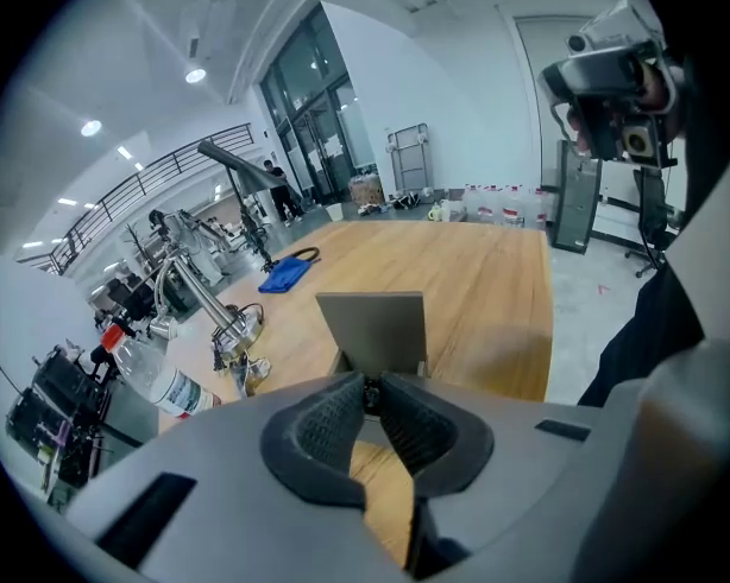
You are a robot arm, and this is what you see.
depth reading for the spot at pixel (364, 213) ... 110.9 inches
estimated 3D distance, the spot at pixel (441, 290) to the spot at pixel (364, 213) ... 110.8 inches
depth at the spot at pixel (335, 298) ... 5.2 inches
